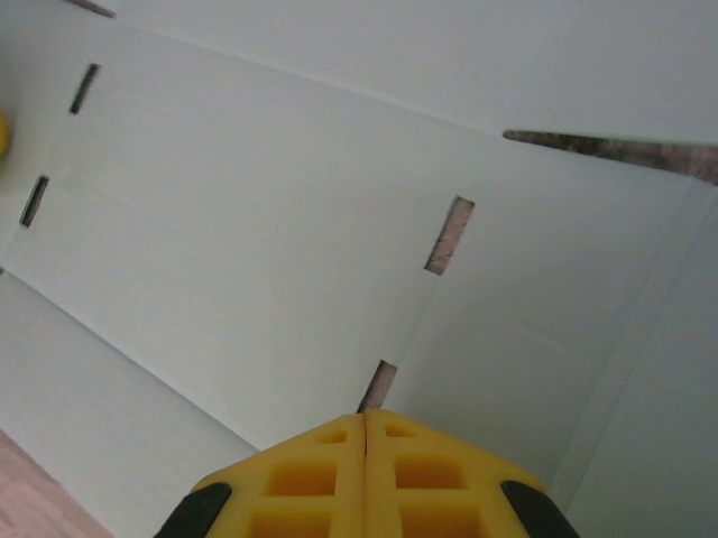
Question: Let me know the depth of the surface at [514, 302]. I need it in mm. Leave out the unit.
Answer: 104

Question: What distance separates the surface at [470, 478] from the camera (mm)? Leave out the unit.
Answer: 65

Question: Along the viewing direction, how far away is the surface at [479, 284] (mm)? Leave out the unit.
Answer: 107

